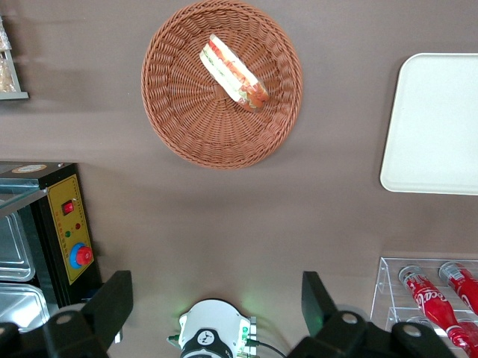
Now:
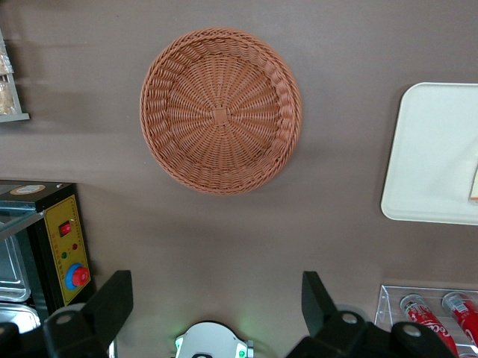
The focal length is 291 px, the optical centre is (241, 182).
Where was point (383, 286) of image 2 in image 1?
[382, 258]
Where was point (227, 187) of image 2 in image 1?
[229, 161]
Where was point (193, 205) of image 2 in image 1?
[195, 182]
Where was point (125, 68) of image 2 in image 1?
[124, 44]
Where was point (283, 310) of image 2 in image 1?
[285, 285]
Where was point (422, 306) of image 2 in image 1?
[420, 276]
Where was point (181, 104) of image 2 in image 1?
[182, 80]
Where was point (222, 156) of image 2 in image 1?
[223, 131]
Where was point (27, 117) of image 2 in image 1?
[26, 96]
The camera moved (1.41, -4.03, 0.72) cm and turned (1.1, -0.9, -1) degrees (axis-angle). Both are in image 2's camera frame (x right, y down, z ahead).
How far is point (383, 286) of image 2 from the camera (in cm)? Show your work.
Same point in image 1: (382, 258)
Lens distortion: small
Corrected for the turn = (382, 258) rotated by (-1.1, 0.9, 1) degrees = (387, 267)
Disparity in y = 267 − 286 = -19 px
Pixels from centre = 267 − 182 = 85 px
Depth = (focal length × move down − pixels from centre × move ahead) ÷ disparity = (291 × (-4.03) − 85 × 0.72) ÷ (-19) = (-1172.73 − 61.2) ÷ (-19) = -1233.93 ÷ (-19) = 64.9 cm
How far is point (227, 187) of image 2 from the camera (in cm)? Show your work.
Same point in image 1: (229, 161)
Lens distortion: small
Corrected for the turn = (229, 161) rotated by (-1.1, 0.9, 1) degrees = (234, 166)
Disparity in y = 166 − 187 = -21 px
Pixels from centre = 166 − 182 = -16 px
Depth = (focal length × move down − pixels from centre × move ahead) ÷ disparity = (291 × (-4.03) − (-16) × 0.72) ÷ (-21) = (-1172.73 − (-11.52)) ÷ (-21) = -1161.21 ÷ (-21) = 55.3 cm
